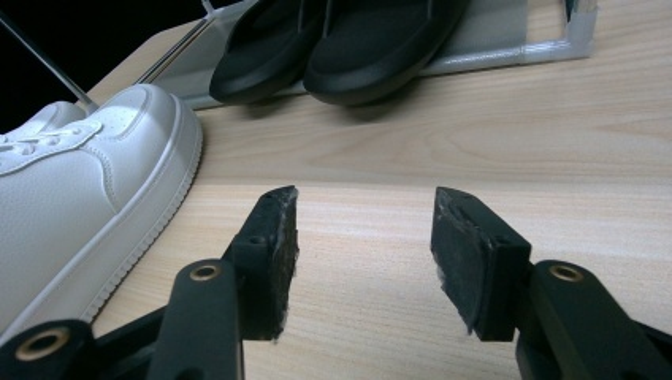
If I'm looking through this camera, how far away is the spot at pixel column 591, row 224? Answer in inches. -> 5.4 inches.
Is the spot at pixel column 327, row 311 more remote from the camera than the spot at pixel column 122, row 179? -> No.
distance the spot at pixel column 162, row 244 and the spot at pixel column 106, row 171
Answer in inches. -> 2.3 inches.
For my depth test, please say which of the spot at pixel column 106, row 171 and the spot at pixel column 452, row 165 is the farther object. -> The spot at pixel column 106, row 171.
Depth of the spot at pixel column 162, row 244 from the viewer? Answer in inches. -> 9.1 inches.
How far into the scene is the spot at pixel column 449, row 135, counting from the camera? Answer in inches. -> 7.8 inches.
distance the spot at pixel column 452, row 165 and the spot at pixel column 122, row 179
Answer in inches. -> 8.0 inches.
